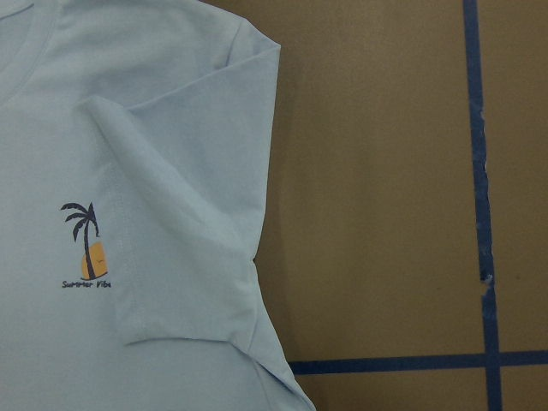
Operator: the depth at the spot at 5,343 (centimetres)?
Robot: About 29.2 cm from the camera.
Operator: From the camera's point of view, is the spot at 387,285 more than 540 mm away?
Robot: No.
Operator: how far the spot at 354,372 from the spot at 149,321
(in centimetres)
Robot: I get 15.2 cm.
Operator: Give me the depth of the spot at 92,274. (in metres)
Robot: That's 0.295 m.
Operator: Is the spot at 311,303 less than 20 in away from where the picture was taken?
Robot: Yes.
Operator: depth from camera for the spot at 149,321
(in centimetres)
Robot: Maybe 28.5 cm.
